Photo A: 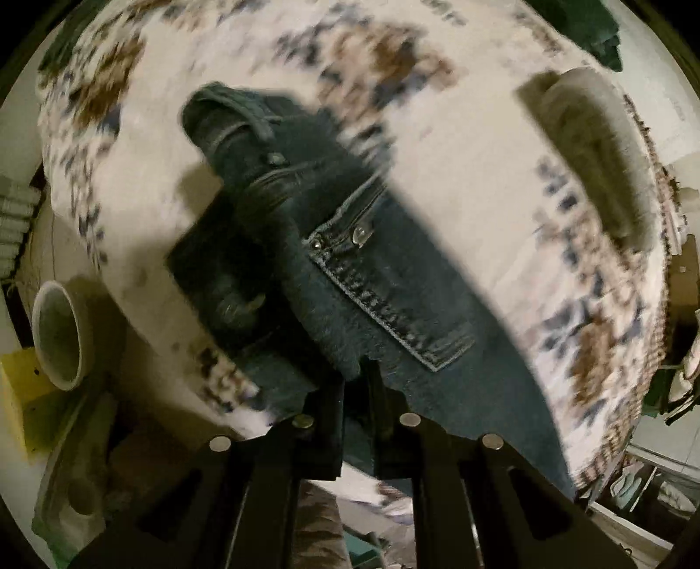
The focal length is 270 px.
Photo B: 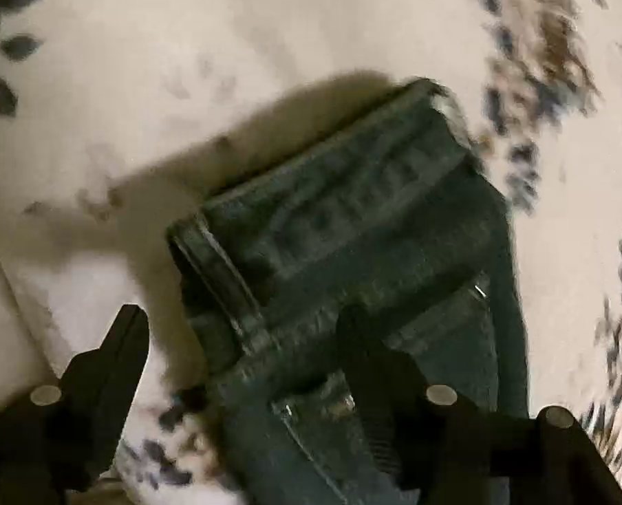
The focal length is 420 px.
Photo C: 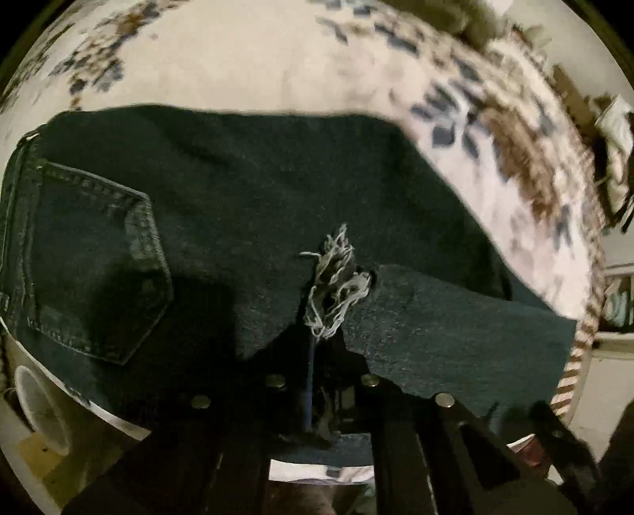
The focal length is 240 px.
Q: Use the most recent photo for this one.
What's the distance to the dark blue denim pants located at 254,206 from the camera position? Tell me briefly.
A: The dark blue denim pants located at 254,206 sits about 11.0 centimetres away.
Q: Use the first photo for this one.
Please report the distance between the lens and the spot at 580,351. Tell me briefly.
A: Its depth is about 25.7 centimetres.
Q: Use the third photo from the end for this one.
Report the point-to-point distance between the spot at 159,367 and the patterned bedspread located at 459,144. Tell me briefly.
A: Close to 74.3 centimetres.
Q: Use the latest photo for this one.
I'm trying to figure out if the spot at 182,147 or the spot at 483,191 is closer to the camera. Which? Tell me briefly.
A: The spot at 182,147 is closer to the camera.
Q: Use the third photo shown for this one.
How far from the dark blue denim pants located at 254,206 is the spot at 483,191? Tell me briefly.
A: roughly 15.9 centimetres
